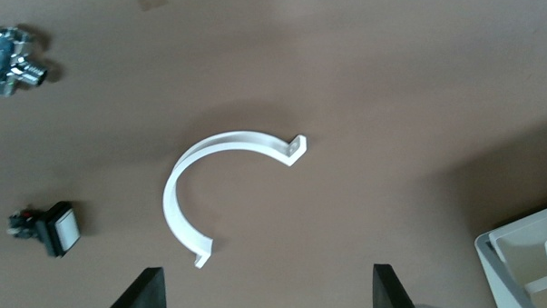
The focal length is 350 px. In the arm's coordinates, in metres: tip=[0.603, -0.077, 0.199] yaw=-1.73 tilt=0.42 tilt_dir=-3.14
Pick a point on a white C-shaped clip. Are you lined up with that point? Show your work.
White C-shaped clip: pixel (186, 160)
Spot straight below the gripper: (266, 103)
Offset right in the image ≈ -0.081 m
Offset up in the image ≈ -0.050 m
Image right, in the arm's axes = (cos(yaw), sin(yaw)) = (cos(-1.73), sin(-1.73)) = (-0.159, -0.987)
Image up, in the arm's axes = (-sin(yaw), cos(yaw)) = (0.987, -0.159)
Move = offset right · image right + offset up · image up = -0.081 · (-0.159, -0.987) + (-0.050) · (0.987, -0.159) = (-0.036, 0.088) m
Goal = tip + move = (0.603, -0.077) + (-0.036, 0.088) = (0.567, 0.011) m
Length of the move = √((-0.036)² + 0.088²) = 0.095 m
Lined up (within 0.02 m)? 0.095 ≥ 0.02, so no
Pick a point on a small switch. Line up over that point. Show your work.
Small switch: pixel (51, 228)
Spot straight below the gripper: (266, 103)
Offset right in the image ≈ -0.223 m
Offset up in the image ≈ -0.112 m
Image right, in the arm's axes = (cos(yaw), sin(yaw)) = (cos(-1.73), sin(-1.73)) = (-0.159, -0.987)
Image up, in the arm's axes = (-sin(yaw), cos(yaw)) = (0.987, -0.159)
Move = offset right · image right + offset up · image up = -0.223 · (-0.159, -0.987) + (-0.112) · (0.987, -0.159) = (-0.075, 0.238) m
Goal = tip + move = (0.603, -0.077) + (-0.075, 0.238) = (0.528, 0.161) m
Length of the move = √((-0.075)² + 0.238²) = 0.250 m
Already lined up (within 0.02 m)? 0.250 ≥ 0.02, so no
